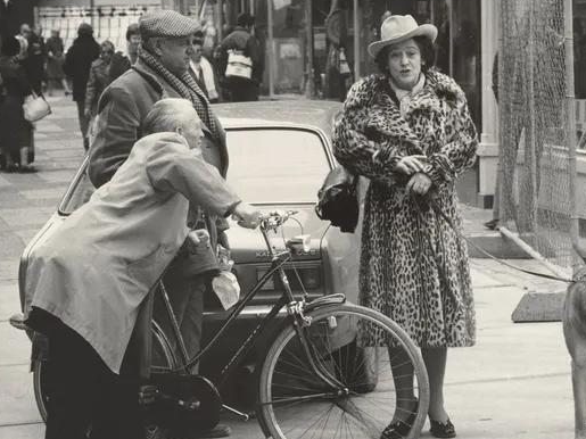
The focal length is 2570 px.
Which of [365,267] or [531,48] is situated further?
[531,48]

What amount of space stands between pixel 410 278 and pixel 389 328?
0.83m

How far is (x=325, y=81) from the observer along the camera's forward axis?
40537 mm

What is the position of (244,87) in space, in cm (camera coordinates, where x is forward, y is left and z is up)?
(3745, 71, 193)

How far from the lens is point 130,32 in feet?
97.0

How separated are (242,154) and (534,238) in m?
4.80

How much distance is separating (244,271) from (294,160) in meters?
1.79

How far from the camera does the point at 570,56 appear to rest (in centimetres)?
1521

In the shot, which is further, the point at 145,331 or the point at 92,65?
the point at 92,65

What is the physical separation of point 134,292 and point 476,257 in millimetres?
11725

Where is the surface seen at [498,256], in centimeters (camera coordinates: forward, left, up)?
(2067, -166, -30)

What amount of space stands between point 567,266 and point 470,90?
11.5 meters

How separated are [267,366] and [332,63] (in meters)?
29.2

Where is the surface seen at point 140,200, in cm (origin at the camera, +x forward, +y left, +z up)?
(940, 56, 7)

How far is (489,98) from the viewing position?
2667 cm

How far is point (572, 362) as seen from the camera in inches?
421

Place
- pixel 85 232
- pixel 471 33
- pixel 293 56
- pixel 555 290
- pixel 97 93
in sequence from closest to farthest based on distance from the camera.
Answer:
pixel 85 232 → pixel 555 290 → pixel 471 33 → pixel 97 93 → pixel 293 56

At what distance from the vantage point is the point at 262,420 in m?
10.5

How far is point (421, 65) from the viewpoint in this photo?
11.5 meters

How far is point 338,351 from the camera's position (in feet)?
38.3

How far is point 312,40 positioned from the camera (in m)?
42.9

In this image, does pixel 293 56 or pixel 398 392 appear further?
pixel 293 56

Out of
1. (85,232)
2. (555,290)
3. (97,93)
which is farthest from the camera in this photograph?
(97,93)
